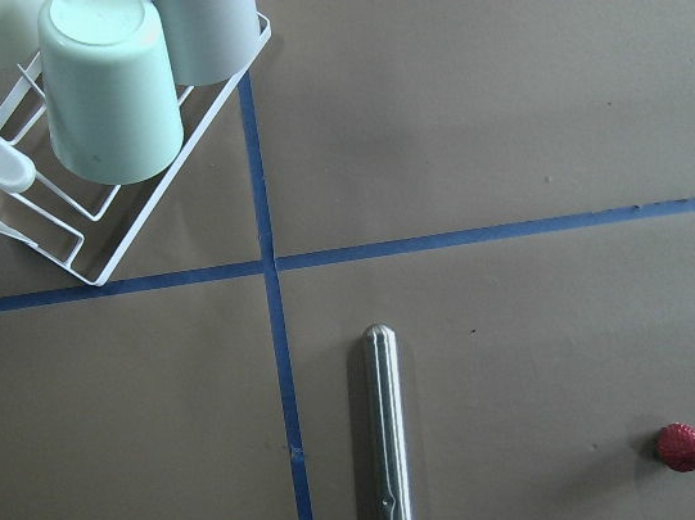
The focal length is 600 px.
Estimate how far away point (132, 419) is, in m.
0.419
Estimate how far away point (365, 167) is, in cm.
42.7
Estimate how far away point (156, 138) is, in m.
0.319
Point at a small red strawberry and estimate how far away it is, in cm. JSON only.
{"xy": [676, 439], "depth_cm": 39.3}
